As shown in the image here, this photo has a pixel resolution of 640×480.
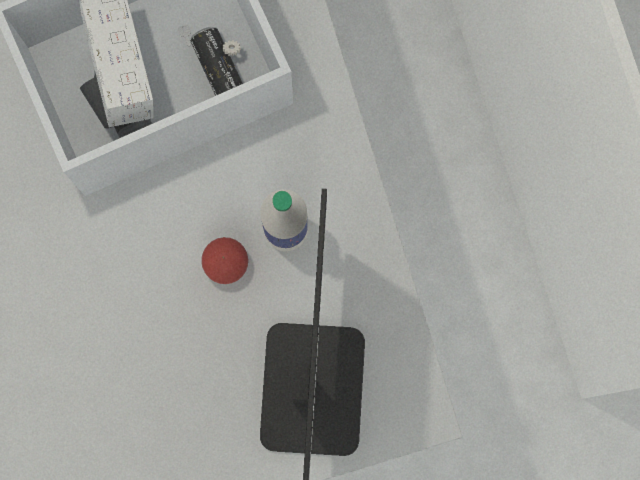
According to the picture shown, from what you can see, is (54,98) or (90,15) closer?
(90,15)

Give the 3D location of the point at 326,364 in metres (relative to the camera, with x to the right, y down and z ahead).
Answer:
(0.011, 0.214, 2.459)

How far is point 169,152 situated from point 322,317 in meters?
0.389

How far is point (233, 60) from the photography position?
254.3cm

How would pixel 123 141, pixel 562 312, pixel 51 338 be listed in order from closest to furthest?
pixel 123 141 < pixel 51 338 < pixel 562 312

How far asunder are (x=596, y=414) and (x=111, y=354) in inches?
46.55

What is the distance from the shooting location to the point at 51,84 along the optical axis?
2535mm

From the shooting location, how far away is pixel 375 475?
310.9cm

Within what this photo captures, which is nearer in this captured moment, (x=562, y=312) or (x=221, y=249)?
(x=221, y=249)

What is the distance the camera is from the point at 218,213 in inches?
98.67

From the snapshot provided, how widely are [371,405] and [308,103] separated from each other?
542 mm

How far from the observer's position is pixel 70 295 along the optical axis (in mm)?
2484

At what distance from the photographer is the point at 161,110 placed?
2529 mm

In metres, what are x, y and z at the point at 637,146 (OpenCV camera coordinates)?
(0.474, -0.140, 2.140)

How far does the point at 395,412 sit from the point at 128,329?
48.2 centimetres

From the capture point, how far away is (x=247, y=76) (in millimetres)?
2539

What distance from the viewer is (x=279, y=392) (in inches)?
96.53
